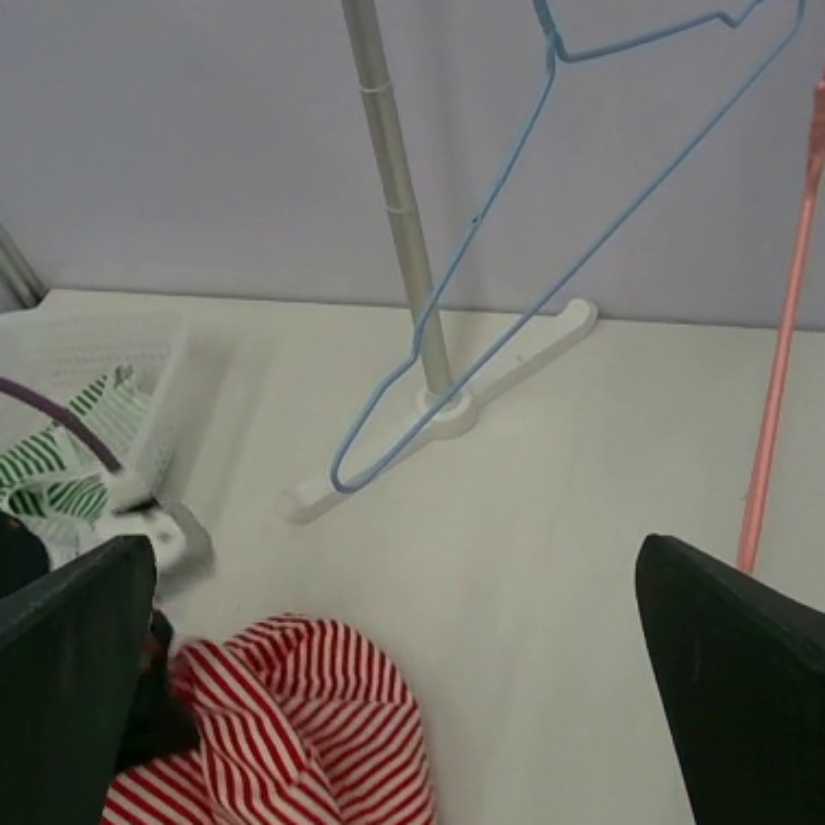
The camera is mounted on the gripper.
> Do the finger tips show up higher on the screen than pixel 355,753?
yes
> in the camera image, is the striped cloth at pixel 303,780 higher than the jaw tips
no
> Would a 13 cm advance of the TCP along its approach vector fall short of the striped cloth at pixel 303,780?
no
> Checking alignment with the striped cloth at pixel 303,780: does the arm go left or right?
left
